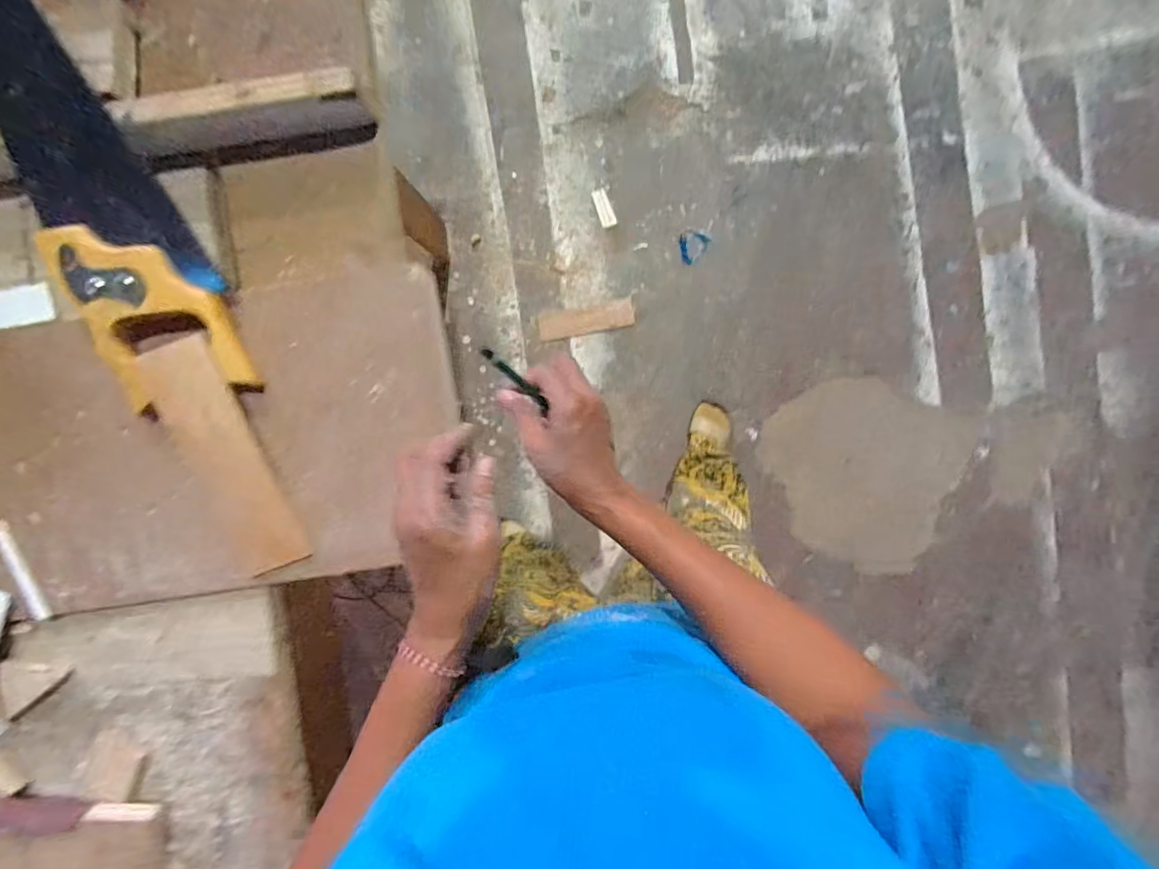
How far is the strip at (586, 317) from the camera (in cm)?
114.6
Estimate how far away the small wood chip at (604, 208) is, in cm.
112.6
